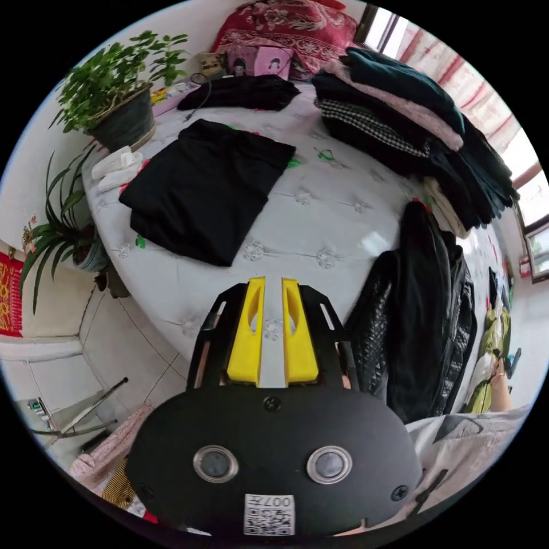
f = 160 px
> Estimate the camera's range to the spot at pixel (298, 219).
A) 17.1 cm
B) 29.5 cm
B) 29.5 cm
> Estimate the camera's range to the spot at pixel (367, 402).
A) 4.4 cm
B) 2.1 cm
A) 4.4 cm
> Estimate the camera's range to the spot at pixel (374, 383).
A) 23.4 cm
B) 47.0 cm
A) 23.4 cm
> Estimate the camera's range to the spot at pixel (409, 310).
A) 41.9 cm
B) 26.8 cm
B) 26.8 cm
